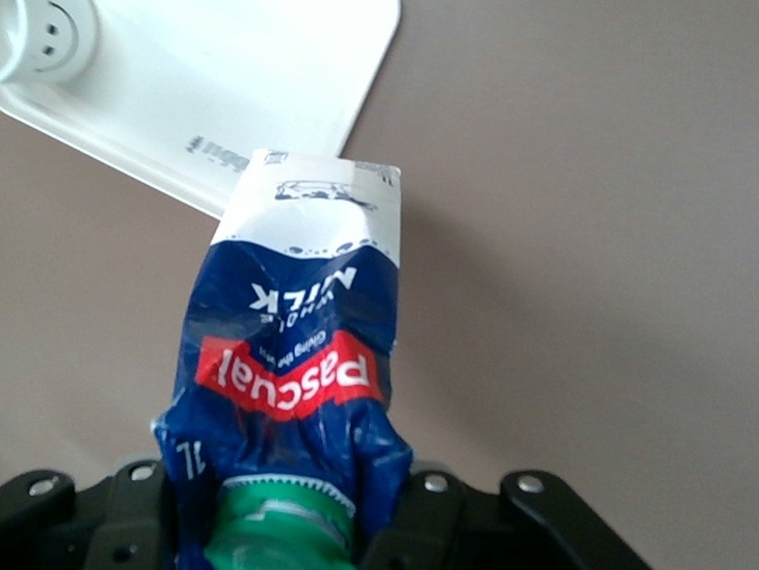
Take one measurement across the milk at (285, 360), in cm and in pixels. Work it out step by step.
Real size ≈ 4.8 cm
Edge pixels: (178, 360), (390, 360)
Apparent size = 390 - 178 = 212 px
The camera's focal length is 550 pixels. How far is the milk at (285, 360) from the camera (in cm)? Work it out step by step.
Depth = focal length × real size / apparent size = 550 × 4.8 / 212 = 12.5 cm
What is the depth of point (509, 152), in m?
0.390
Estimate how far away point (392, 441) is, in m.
0.107
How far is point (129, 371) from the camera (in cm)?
51.6
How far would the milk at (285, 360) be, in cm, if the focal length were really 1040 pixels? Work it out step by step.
Depth = focal length × real size / apparent size = 1040 × 4.8 / 212 = 23.5 cm
